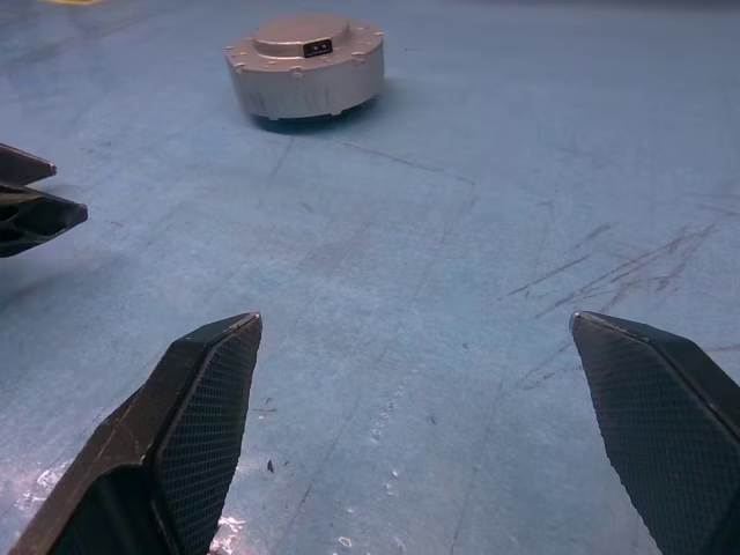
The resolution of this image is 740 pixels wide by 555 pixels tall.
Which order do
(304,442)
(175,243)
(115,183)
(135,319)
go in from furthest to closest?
(115,183) → (175,243) → (135,319) → (304,442)

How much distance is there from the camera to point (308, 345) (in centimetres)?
15.6

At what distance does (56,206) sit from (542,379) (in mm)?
193

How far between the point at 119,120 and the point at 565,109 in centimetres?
28.6

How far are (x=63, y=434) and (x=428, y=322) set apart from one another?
12.0 centimetres

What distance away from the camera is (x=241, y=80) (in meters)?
0.258

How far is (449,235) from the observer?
192mm

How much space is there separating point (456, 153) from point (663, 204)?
0.099m

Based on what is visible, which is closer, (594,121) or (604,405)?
(604,405)

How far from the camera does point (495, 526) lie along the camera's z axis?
0.110m

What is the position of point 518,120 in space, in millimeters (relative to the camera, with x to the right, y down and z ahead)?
(88, -93, 264)

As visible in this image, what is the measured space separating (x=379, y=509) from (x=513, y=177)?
165 mm

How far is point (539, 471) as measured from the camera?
0.392 feet

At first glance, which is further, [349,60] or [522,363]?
[349,60]

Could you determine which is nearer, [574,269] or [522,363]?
[522,363]

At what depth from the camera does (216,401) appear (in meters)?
0.076

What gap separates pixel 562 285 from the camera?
168mm

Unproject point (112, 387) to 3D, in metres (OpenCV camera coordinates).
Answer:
(-0.082, 0.034, 0.147)

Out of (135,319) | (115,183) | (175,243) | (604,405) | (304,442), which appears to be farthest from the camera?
(115,183)

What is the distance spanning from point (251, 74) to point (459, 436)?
0.718ft

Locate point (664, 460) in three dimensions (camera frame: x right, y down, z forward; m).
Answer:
(0.047, 0.028, 0.072)

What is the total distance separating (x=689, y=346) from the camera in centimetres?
7.5

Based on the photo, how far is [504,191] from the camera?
0.213 metres
